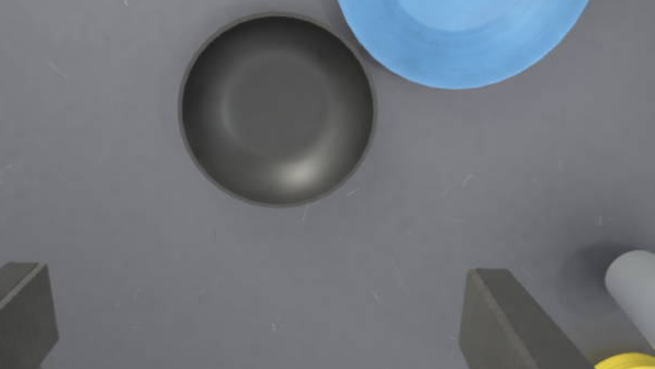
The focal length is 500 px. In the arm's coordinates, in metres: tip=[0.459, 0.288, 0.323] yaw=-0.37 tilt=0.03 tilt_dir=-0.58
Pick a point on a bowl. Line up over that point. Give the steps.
Bowl: pixel (278, 109)
Going straight down, the gripper lands at: (280, 99)
Offset right in the image ≈ -0.001 m
Offset up in the image ≈ -0.008 m
Image right, in the arm's axes = (cos(yaw), sin(yaw)) = (cos(-0.37), sin(-0.37)) = (0.932, -0.362)
Image up, in the arm's axes = (-sin(yaw), cos(yaw)) = (0.362, 0.932)
Move = offset right × image right + offset up × image up = -0.001 × (0.932, -0.362) + (-0.008) × (0.362, 0.932) = (-0.004, -0.007) m
Target = tip + move = (0.459, 0.288) + (-0.004, -0.007) = (0.455, 0.281) m
Distance to move = √((-0.004)² + (-0.007)²) = 0.008 m
Already lined up (within 0.02 m)? 0.008 < 0.02, so yes
